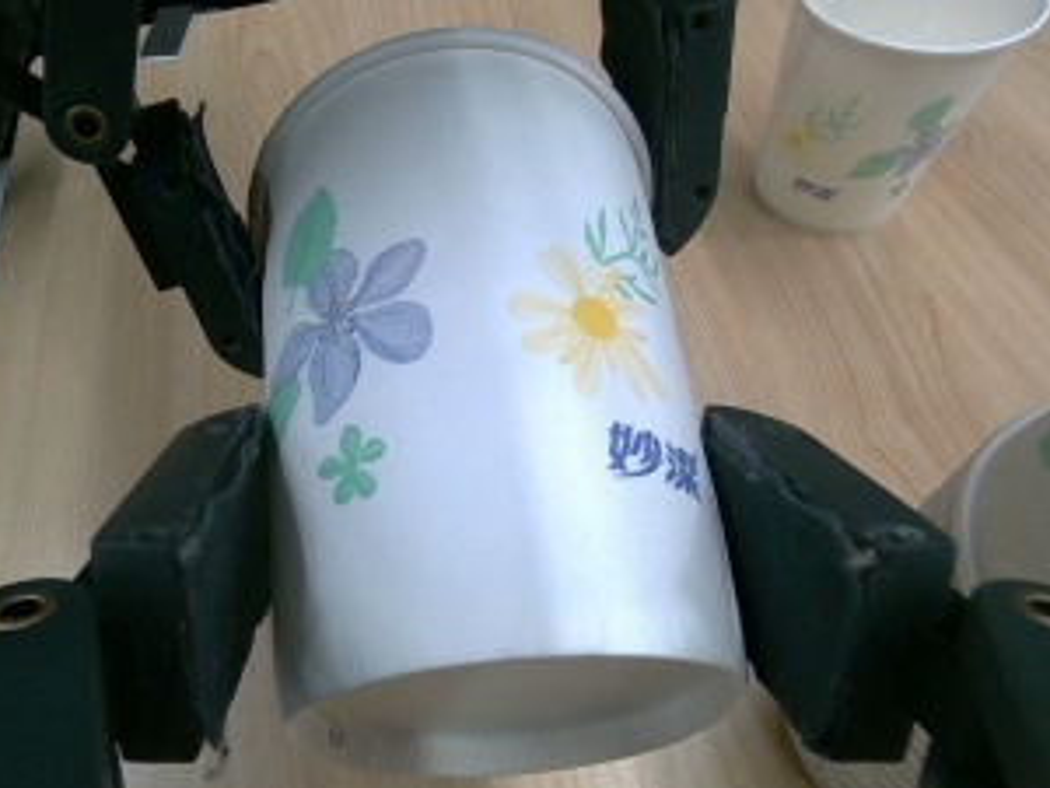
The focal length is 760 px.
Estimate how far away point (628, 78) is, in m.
0.121
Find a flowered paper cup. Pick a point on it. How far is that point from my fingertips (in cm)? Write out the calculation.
Where the fingertips would meet: at (481, 464), depth ≈ 11.2 cm
Flowered paper cup: at (495, 404), depth ≈ 7.4 cm
Forward = object depth - fingertip depth = 7.4 - 11.2 = -3.8 cm
Right of the fingertips ≈ -0.2 cm
Down from the fingertips ≈ -0.8 cm
Total distance = √(forward² + right² + down²) = √((-3.8)² + (-0.2)² + (-0.8)²) = 3.9 cm
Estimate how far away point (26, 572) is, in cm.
24.1
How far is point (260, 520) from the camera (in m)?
0.084
